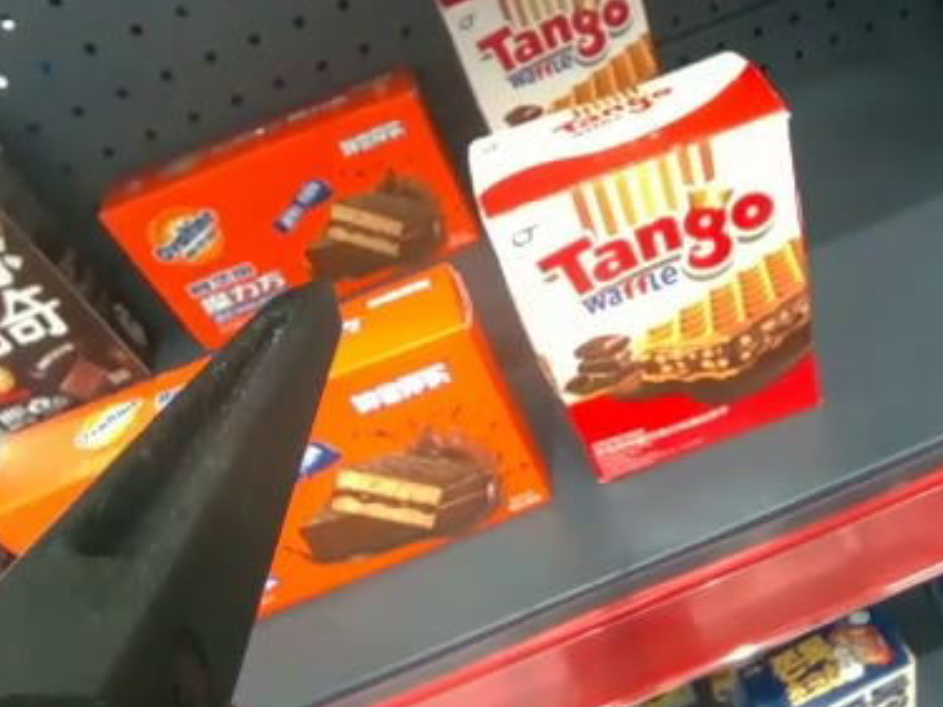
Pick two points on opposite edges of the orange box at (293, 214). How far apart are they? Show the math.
Actual size ≈ 17.5 cm
Edges: (146, 274), (445, 154)
Size in pixels = sqrt((445 - 146)^2 + (274 - 154)^2) = 322 px
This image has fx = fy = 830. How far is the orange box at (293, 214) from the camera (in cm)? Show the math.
Distance from the camera = focal length * actual size / size in pixels = 830 * 17.5 / 322 = 45.1 cm
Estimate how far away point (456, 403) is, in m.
0.289
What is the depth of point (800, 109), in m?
0.503
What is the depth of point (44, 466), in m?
0.276
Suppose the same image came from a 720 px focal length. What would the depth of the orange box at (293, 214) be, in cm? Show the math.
Distance from the camera = focal length * actual size / size in pixels = 720 * 17.5 / 322 = 39.1 cm
